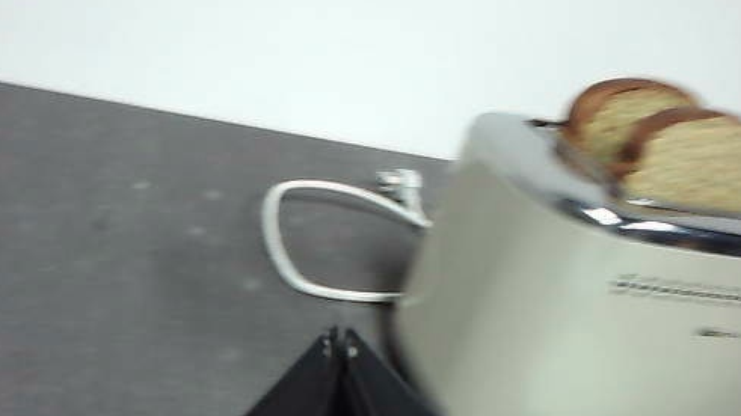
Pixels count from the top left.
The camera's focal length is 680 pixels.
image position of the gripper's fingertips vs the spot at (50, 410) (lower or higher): higher
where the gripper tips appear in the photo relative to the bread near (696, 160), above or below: below
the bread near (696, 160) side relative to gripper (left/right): right
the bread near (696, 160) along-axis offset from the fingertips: 25 cm
